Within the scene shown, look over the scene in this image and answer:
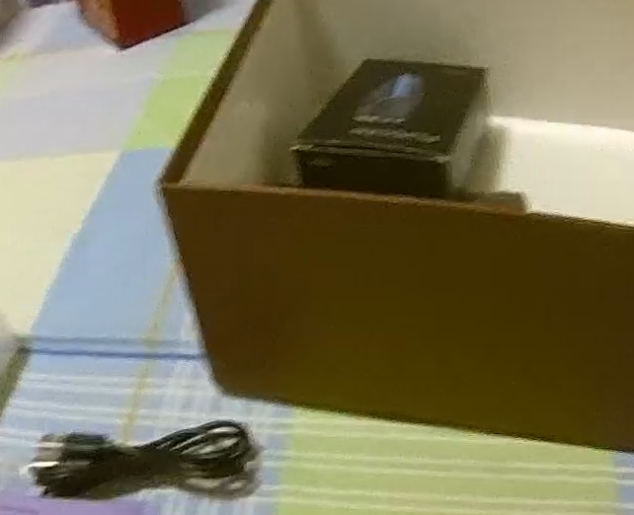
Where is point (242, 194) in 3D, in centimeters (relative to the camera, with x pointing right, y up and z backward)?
(-2.5, 2.1, -24.8)

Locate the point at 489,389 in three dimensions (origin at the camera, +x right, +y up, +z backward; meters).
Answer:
(0.071, -0.050, -0.291)

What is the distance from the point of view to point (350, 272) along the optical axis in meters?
0.263

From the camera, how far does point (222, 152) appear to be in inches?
12.61

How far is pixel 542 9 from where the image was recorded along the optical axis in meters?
0.418

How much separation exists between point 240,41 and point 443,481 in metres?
0.220

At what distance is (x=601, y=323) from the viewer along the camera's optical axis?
0.252 metres

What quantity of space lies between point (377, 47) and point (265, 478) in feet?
0.928

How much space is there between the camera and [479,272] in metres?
0.250

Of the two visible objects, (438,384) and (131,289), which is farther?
(131,289)

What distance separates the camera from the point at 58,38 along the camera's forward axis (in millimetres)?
645

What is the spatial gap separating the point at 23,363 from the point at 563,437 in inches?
10.53

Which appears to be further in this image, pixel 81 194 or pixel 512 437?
pixel 81 194

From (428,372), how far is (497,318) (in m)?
0.044

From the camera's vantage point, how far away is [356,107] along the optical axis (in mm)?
396

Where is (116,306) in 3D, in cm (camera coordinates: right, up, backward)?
(-10.7, -2.5, -38.4)

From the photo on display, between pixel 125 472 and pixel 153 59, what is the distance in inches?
15.35

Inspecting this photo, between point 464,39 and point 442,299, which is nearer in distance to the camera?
point 442,299

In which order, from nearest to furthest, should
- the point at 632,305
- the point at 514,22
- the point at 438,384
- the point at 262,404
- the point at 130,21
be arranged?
the point at 632,305
the point at 438,384
the point at 262,404
the point at 514,22
the point at 130,21

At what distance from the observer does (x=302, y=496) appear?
295 millimetres

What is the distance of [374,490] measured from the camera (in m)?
0.296

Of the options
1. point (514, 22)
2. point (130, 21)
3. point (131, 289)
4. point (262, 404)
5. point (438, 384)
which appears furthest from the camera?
point (130, 21)

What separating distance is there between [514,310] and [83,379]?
0.694ft
